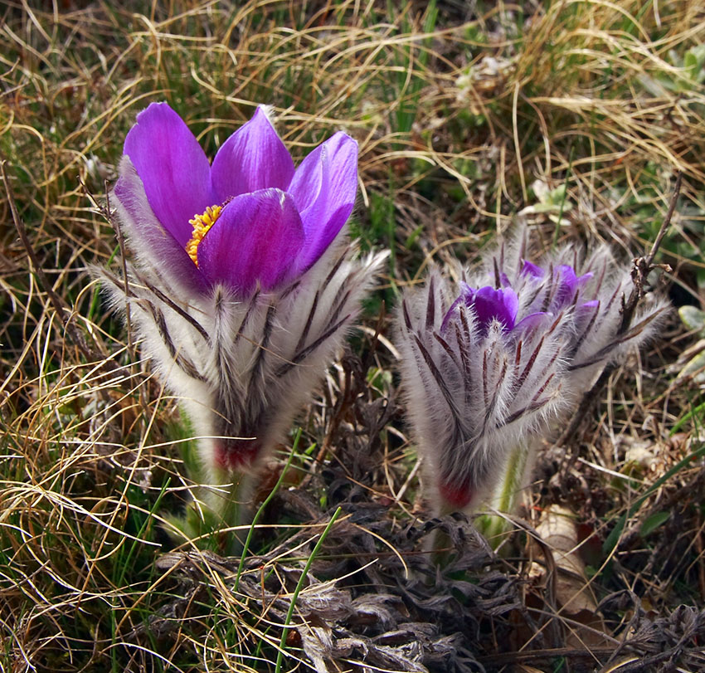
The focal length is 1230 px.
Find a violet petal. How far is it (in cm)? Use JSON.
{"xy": [169, 168], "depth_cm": 29.7}
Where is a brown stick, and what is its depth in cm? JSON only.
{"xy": [628, 314], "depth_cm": 31.9}
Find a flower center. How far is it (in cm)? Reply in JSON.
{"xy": [201, 230], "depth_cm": 29.1}
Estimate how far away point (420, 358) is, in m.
0.299
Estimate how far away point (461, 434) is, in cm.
30.2
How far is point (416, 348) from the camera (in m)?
0.301
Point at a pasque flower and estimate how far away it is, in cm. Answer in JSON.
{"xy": [236, 275], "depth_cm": 27.7}
